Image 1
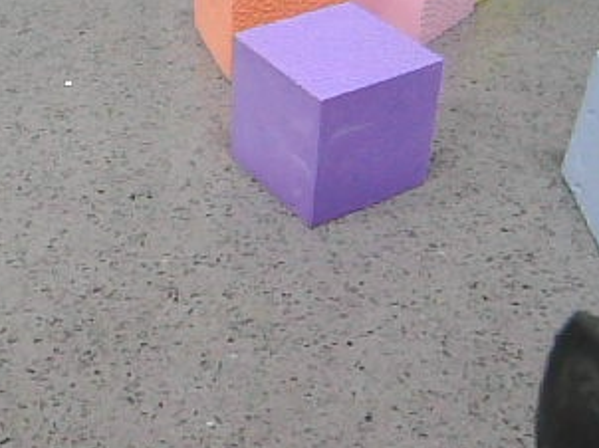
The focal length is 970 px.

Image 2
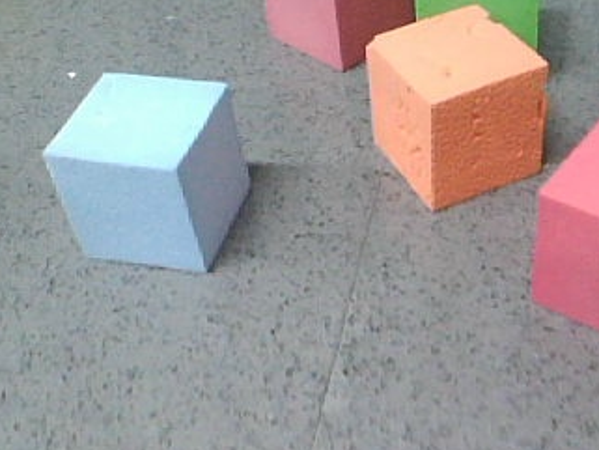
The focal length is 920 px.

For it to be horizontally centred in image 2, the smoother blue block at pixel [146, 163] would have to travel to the right.
